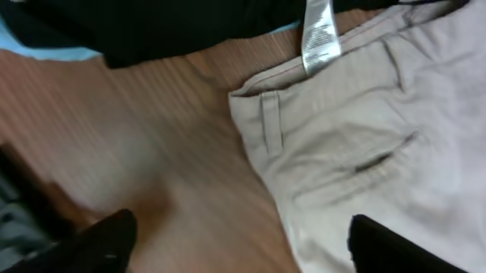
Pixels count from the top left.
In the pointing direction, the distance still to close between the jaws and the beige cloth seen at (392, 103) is 15.5 cm.
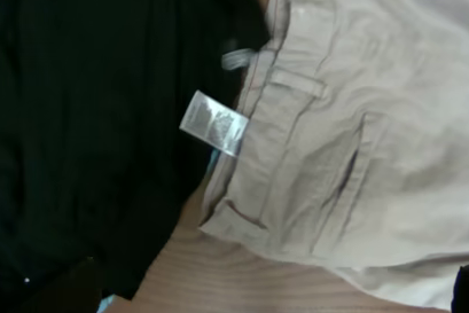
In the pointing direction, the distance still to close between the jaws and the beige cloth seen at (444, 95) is 25.9 cm.
